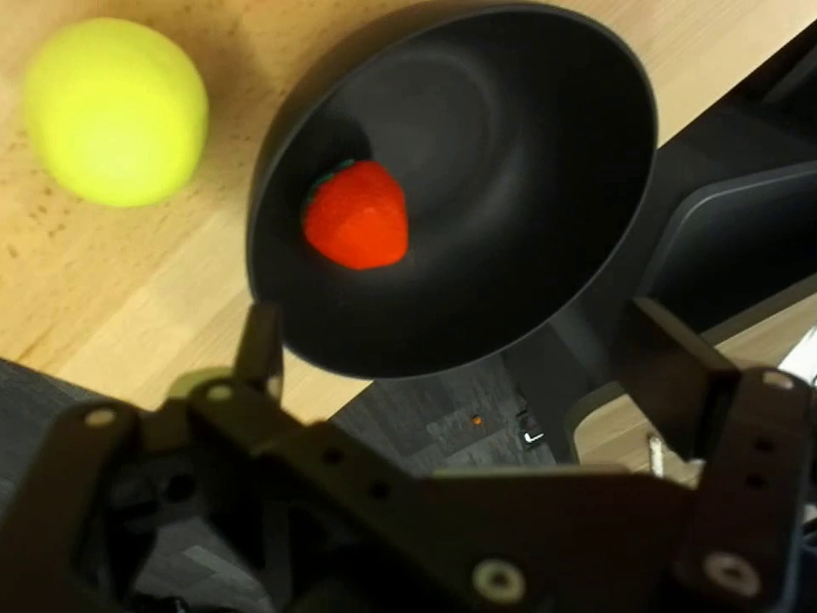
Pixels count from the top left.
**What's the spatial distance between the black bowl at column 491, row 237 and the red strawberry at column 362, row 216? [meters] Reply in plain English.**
The vector from the black bowl to the red strawberry has a length of 0.096 meters.

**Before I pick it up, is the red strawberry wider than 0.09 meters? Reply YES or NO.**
NO

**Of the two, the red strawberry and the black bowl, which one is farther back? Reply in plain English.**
Of the pair the red strawberry and the black bowl, the one farther out is the black bowl.

